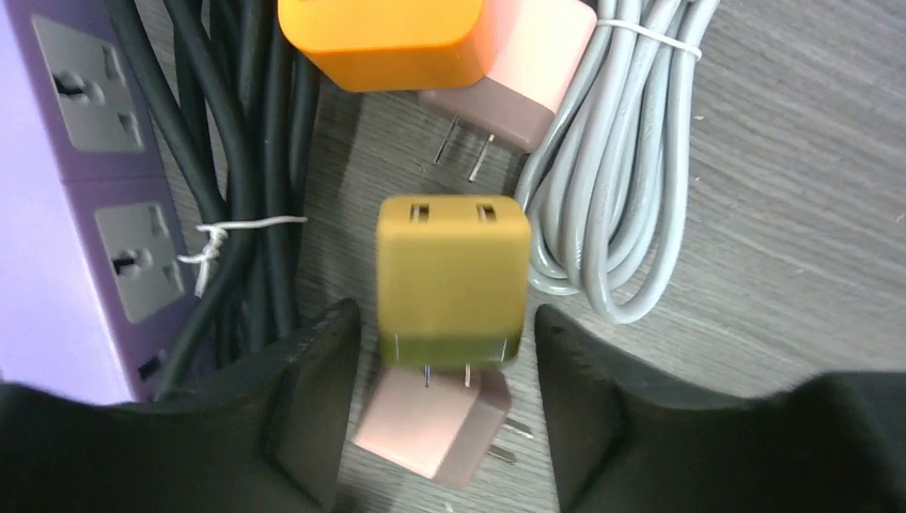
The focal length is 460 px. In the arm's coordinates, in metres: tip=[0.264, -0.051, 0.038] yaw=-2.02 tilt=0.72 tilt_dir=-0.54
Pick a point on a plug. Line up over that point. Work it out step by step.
Plug: pixel (454, 239)
Where the gripper would land: (445, 314)
Gap right in the picture ≈ 0.000 m
Gap up in the picture ≈ 0.029 m
Picture right, in the arm's axes = (cos(yaw), sin(yaw)) = (cos(-2.02), sin(-2.02)) = (-0.434, -0.901)
Picture up, in the arm's axes = (-sin(yaw), cos(yaw)) = (0.901, -0.434)
Move = gap right · picture right + gap up · picture up = 0.000 · (-0.434, -0.901) + 0.029 · (0.901, -0.434) = (0.026, -0.013) m
Goal = tip + move = (0.264, -0.051) + (0.026, -0.013) = (0.290, -0.064) m
Length of the move = √(0.026² + (-0.013)²) = 0.029 m
Already lined up (within 0.02 m)? 0.029 ≥ 0.02, so no
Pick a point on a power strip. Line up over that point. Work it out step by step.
Power strip: pixel (95, 304)
Where the gripper would land: (445, 314)
Gap right in the picture ≈ -0.094 m
Gap up in the picture ≈ 0.010 m
Picture right, in the arm's axes = (cos(yaw), sin(yaw)) = (cos(-2.02), sin(-2.02)) = (-0.434, -0.901)
Picture up, in the arm's axes = (-sin(yaw), cos(yaw)) = (0.901, -0.434)
Move = gap right · picture right + gap up · picture up = -0.094 · (-0.434, -0.901) + 0.010 · (0.901, -0.434) = (0.050, 0.080) m
Goal = tip + move = (0.264, -0.051) + (0.050, 0.080) = (0.314, 0.029) m
Length of the move = √(0.050² + 0.080²) = 0.094 m
Already lined up (within 0.02 m)? 0.094 ≥ 0.02, so no
